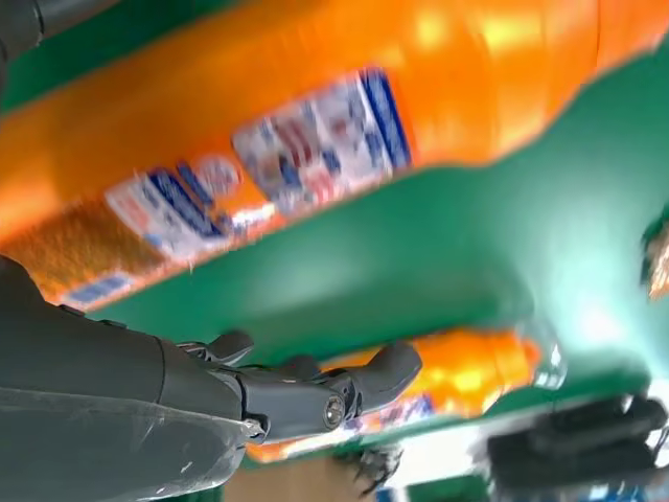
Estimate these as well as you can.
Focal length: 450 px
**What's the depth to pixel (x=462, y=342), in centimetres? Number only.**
40.0

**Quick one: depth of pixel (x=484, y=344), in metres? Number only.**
0.396

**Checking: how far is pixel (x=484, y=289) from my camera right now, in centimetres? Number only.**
37.2

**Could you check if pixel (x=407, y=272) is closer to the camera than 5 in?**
no

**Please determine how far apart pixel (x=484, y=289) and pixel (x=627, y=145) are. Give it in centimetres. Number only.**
14.9

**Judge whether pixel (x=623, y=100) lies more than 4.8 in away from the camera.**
yes

